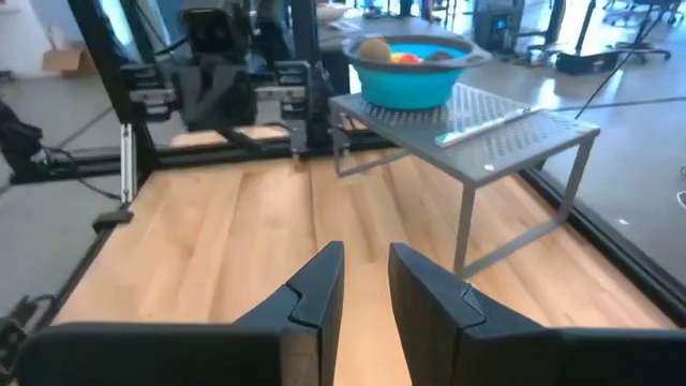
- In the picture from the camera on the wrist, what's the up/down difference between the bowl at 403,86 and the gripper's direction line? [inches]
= up: 1.1
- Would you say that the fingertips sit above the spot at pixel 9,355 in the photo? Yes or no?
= Yes
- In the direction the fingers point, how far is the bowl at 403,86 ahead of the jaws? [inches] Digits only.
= 15.8
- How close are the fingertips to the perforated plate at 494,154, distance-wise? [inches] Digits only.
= 13.5
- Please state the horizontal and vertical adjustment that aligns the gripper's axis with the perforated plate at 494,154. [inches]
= right: 6.6 / down: 1.6
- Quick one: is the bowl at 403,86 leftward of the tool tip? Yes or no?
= No
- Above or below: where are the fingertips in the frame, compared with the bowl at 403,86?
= Below
